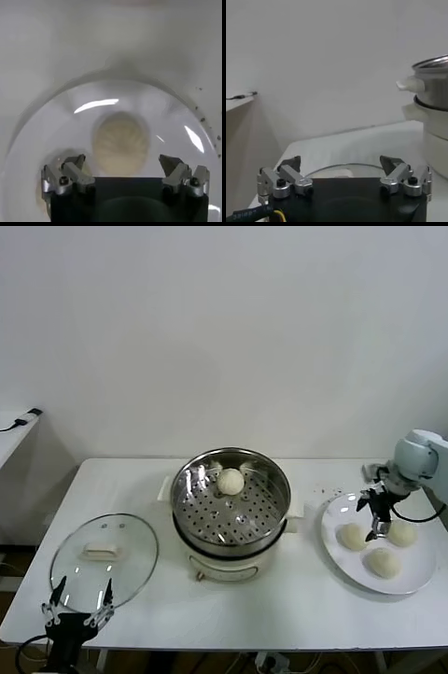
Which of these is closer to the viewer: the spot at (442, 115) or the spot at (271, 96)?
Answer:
the spot at (442, 115)
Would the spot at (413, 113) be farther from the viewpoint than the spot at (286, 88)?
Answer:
no
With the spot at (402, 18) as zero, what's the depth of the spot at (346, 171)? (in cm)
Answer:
-28.6 cm
